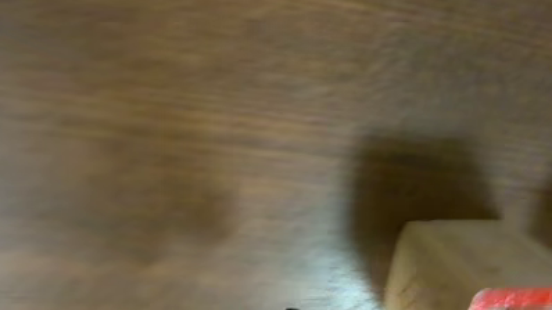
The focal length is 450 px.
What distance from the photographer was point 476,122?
0.371ft

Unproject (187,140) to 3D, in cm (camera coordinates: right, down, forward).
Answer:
(-2.0, -0.3, 10.0)

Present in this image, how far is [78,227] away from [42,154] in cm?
1.9

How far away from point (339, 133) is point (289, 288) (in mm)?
43

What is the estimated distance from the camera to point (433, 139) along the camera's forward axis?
4.42 inches

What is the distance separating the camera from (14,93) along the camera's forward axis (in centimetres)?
8.9

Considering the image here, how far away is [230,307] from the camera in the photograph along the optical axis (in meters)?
0.116

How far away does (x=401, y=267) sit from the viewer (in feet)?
0.385

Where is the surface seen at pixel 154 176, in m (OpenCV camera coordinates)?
(-0.028, 0.005, 0.101)

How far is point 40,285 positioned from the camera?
0.340 ft

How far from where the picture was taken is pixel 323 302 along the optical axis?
12.2 cm

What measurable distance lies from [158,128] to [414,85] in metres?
0.059

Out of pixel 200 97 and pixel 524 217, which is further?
pixel 524 217

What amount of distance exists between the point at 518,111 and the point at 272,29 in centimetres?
6.4

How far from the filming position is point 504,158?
0.387ft

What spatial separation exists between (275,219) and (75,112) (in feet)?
0.171

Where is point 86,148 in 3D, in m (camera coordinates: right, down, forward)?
(-0.042, -0.001, 0.096)

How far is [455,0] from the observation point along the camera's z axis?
0.103 metres

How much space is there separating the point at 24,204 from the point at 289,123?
0.205ft

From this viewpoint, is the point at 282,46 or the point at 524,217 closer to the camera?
the point at 282,46
